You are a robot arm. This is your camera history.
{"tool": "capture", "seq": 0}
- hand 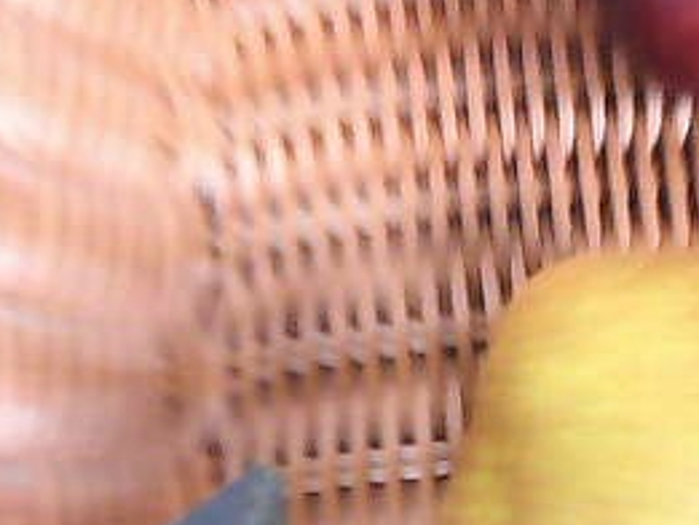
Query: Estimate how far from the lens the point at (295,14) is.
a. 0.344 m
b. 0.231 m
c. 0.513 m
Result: b. 0.231 m
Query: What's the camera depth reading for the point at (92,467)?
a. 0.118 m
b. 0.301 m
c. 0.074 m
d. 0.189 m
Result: d. 0.189 m
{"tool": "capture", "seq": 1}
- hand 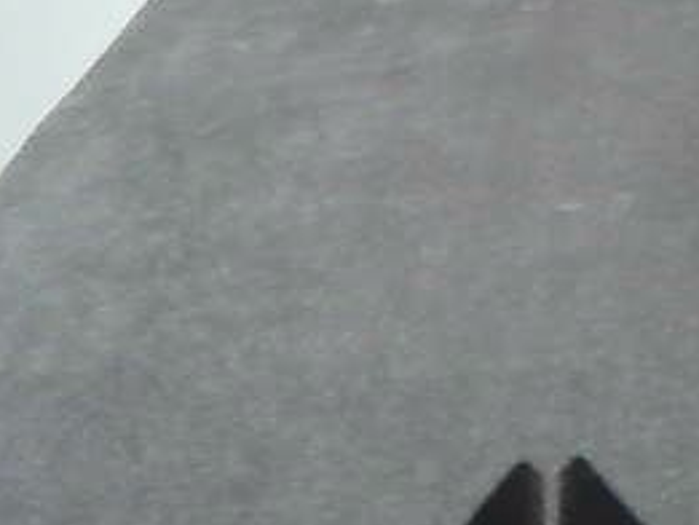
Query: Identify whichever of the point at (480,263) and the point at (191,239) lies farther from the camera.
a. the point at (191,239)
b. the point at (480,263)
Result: a. the point at (191,239)
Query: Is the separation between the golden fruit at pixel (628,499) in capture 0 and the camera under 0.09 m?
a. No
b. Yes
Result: a. No
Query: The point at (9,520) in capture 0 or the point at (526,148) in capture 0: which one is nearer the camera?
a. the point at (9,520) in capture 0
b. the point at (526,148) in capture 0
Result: a. the point at (9,520) in capture 0
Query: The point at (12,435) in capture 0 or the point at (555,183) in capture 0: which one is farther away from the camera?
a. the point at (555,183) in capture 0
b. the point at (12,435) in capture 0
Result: a. the point at (555,183) in capture 0
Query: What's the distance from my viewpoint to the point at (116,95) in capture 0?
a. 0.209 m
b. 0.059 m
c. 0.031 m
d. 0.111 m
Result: a. 0.209 m
